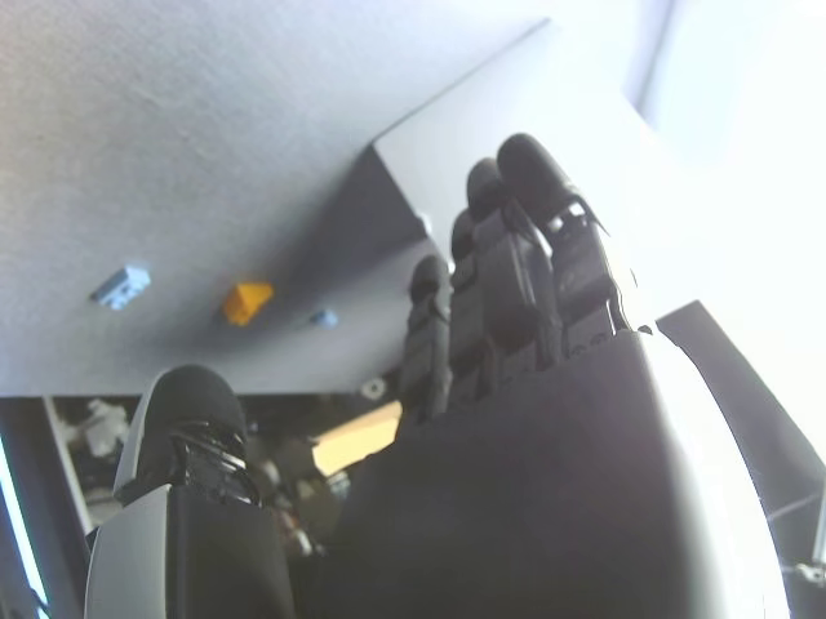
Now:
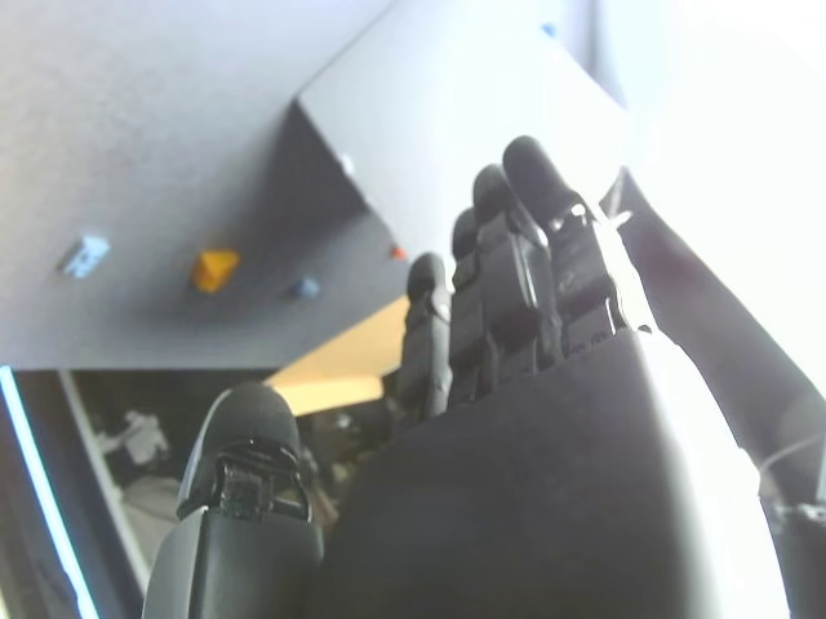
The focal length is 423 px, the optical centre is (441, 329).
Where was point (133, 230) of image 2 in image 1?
[178, 262]
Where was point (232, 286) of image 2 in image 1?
[259, 316]
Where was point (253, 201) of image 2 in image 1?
[302, 238]
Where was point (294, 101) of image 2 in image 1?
[369, 147]
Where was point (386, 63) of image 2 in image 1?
[472, 123]
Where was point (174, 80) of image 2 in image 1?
[261, 122]
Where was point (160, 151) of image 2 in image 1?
[227, 188]
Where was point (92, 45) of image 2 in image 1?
[189, 83]
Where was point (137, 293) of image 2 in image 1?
[164, 322]
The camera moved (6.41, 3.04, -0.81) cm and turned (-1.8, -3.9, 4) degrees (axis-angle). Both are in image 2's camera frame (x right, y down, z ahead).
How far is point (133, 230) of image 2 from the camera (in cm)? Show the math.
Same point in image 1: (178, 262)
Lens distortion: small
Without the rotation = (178, 262) rotated by (1.8, 3.9, -4) degrees = (211, 268)
Shift in x = 211 − 133 = 78 px
Pixels from centre = 211 − 441 = -230 px
Depth = (focal length × move right − pixels from centre × move ahead) ÷ shift = (423 × 6.41 − (-230) × (-0.81)) ÷ 78 = (2711.43 − 186.3) ÷ 78 = 2525.13 ÷ 78 = 32.4 cm
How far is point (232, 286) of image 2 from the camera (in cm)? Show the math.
Same point in image 1: (259, 316)
Lens distortion: small
Without the rotation = (259, 316) rotated by (1.8, 3.9, -4) degrees = (291, 315)
Shift in x = 291 − 232 = 59 px
Pixels from centre = 291 − 441 = -150 px
Depth = (focal length × move right − pixels from centre × move ahead) ÷ shift = (423 × 6.41 − (-150) × (-0.81)) ÷ 59 = (2711.43 − 121.5) ÷ 59 = 2589.93 ÷ 59 = 43.9 cm
